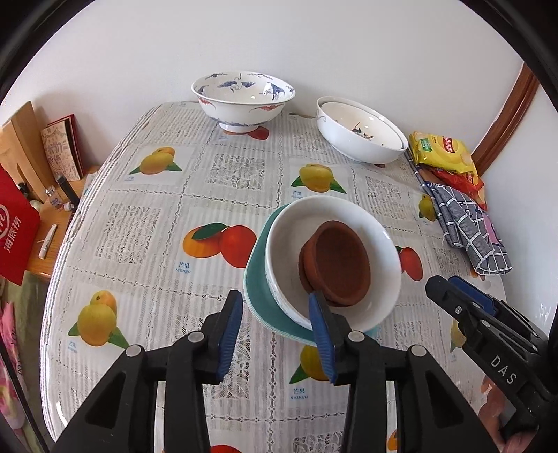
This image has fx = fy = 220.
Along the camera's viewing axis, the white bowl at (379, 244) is 188 mm out.
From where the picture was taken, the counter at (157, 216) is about 234 mm away.
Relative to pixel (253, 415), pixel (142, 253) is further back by 58 mm.
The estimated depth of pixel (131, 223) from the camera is 222 mm.
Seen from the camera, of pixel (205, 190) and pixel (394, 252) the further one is pixel (205, 190).
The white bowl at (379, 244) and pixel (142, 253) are 250 mm apart.
